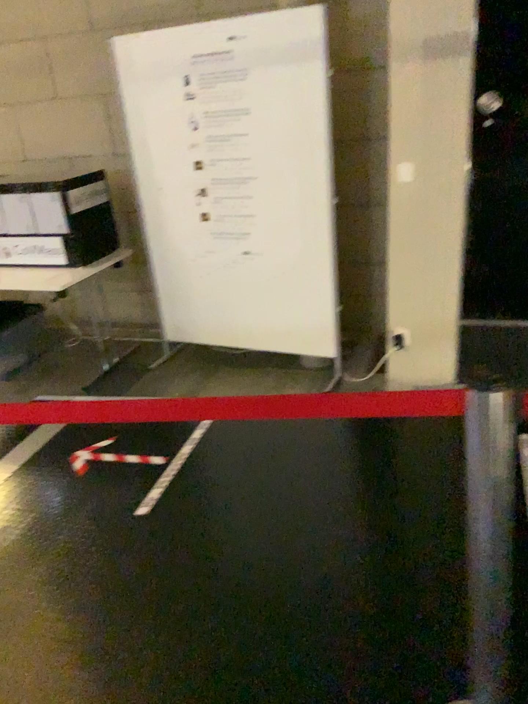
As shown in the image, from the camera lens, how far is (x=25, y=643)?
1.82 meters

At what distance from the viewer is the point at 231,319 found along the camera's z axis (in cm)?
357

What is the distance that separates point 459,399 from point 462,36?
6.44 feet

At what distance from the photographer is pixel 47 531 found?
234 cm

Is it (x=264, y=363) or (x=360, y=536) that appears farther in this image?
(x=264, y=363)

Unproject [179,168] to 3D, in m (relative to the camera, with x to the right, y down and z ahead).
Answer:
(-0.48, -1.00, 3.30)

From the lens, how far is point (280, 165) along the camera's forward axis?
3045mm

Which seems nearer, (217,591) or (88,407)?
(88,407)

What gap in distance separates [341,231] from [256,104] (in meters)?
1.12

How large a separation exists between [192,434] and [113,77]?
2304mm

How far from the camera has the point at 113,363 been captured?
13.1 feet

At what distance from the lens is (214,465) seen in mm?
2617

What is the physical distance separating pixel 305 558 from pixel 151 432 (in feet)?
4.00

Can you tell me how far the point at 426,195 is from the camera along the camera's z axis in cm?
263

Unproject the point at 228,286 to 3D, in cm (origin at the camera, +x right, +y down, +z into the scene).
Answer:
(-21, -35, 347)

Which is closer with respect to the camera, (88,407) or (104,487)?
(88,407)

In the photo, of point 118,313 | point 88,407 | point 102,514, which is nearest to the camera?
point 88,407

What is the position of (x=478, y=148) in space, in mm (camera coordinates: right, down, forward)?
(923, -838, 2490)

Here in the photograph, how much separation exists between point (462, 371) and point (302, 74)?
165 centimetres

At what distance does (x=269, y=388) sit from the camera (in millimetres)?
3377

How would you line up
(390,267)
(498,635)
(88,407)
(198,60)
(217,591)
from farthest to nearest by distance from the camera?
(198,60)
(390,267)
(217,591)
(498,635)
(88,407)

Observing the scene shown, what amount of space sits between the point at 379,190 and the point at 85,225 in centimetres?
202

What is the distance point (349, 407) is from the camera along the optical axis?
881 millimetres
